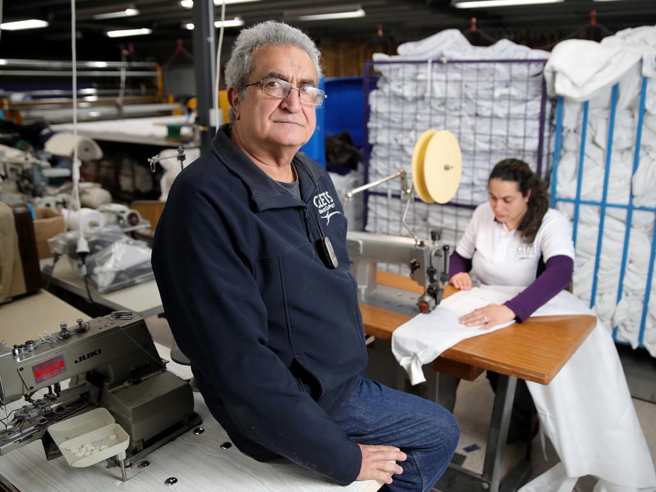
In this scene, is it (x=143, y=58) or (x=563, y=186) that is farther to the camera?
(x=143, y=58)

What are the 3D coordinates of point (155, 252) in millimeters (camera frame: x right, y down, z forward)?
(-352, 12, 1175)

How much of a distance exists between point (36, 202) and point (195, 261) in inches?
94.8

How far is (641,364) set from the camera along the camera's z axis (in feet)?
10.8

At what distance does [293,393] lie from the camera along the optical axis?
3.85ft

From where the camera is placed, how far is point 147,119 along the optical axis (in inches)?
265

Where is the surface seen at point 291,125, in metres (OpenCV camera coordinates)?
(-0.08, -0.27, 1.28)

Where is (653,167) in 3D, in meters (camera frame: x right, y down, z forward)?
(1.65, -0.40, 2.92)

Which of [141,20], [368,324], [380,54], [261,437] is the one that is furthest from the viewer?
[141,20]

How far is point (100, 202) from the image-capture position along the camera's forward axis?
412 cm

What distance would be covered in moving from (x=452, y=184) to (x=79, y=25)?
25.1ft

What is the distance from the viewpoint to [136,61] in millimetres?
12023

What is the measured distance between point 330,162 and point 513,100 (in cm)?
153

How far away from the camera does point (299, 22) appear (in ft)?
25.4

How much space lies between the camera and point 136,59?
1216 centimetres

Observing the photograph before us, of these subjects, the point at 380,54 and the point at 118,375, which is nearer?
the point at 118,375

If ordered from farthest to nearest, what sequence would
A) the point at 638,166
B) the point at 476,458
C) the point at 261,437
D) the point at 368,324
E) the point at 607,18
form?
the point at 607,18 > the point at 638,166 > the point at 476,458 > the point at 368,324 > the point at 261,437

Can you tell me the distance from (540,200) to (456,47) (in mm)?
1586

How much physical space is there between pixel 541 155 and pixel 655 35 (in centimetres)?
81

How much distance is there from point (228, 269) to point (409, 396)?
26.9 inches

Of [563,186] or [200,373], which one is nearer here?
[200,373]

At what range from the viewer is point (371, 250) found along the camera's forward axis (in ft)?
7.04

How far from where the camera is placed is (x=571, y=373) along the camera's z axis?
200 cm
